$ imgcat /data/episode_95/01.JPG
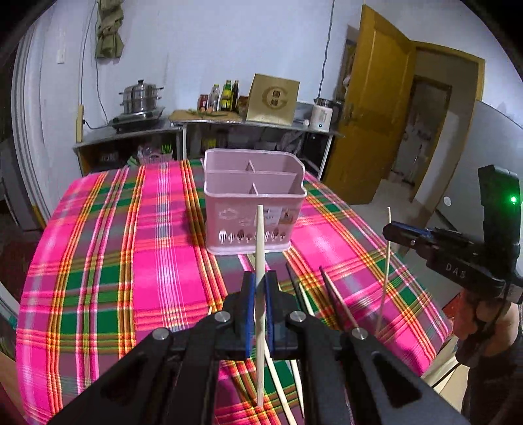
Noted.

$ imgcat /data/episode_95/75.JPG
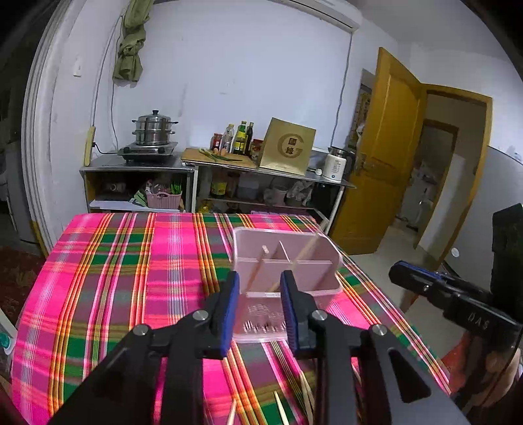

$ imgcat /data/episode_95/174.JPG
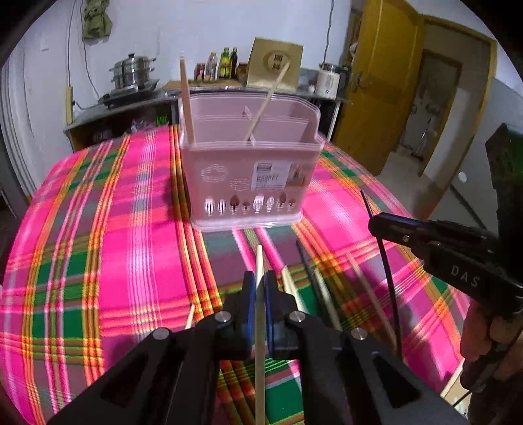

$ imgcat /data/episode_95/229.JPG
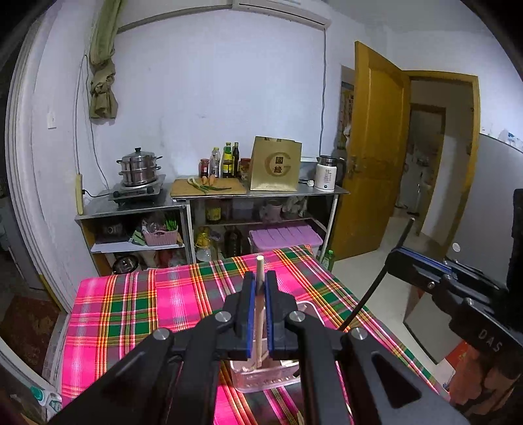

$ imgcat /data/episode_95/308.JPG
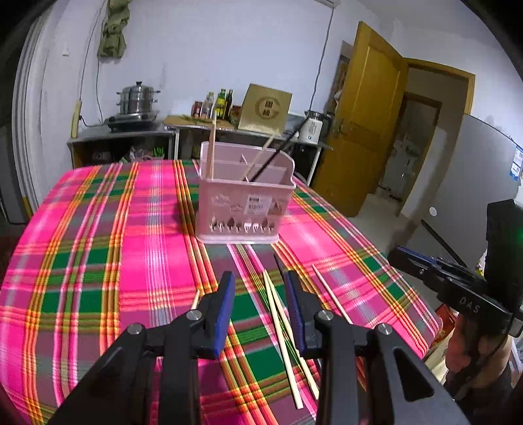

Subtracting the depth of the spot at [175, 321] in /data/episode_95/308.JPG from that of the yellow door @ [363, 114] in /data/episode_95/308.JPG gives 129.4 cm.
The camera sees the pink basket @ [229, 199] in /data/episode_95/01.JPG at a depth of 26.0 cm.
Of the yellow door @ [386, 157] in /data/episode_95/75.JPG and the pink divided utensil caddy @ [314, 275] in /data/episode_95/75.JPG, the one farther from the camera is the yellow door.
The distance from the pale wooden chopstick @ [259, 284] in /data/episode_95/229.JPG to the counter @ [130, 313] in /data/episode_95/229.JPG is 45.5 cm.
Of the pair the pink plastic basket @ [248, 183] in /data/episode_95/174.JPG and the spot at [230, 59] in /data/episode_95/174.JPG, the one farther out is the spot at [230, 59] in /data/episode_95/174.JPG.
